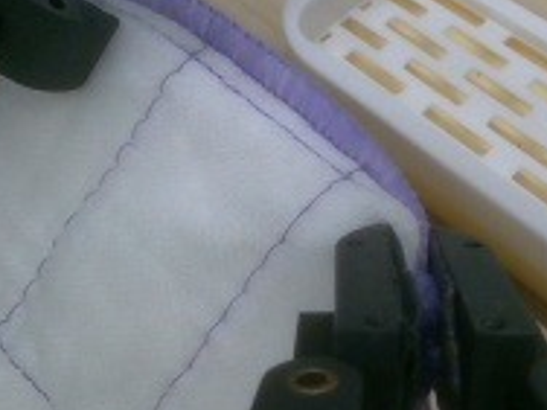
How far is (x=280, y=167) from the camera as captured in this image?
0.341 feet

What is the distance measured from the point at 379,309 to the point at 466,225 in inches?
3.68

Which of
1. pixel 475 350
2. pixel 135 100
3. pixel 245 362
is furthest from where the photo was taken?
pixel 135 100

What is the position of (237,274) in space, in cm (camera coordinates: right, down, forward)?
(-0.5, 1.1, 10.2)

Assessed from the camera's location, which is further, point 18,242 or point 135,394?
point 18,242

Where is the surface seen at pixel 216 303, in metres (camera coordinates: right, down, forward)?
(-0.009, 0.016, 0.104)

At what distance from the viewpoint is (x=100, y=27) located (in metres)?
0.11

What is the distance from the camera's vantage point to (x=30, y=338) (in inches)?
5.03

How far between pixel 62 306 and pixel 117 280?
0.01 m

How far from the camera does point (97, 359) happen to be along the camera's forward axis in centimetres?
11.8

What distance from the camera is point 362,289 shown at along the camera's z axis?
3.12 inches

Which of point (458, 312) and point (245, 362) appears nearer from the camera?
point (458, 312)

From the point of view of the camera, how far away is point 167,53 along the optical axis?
0.12 meters

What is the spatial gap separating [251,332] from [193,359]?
12 mm

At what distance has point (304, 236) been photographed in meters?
0.10

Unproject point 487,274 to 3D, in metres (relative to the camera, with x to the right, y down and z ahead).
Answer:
(0.029, 0.009, 0.083)

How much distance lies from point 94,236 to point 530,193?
10.4 cm

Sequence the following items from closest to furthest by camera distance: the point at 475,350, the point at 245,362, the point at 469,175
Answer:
the point at 475,350 < the point at 245,362 < the point at 469,175

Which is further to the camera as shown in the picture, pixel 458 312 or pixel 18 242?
pixel 18 242

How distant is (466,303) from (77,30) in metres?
0.08

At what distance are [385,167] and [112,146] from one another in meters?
0.05

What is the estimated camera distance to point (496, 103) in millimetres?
172

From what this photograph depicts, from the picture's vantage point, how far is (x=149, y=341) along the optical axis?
0.11 meters
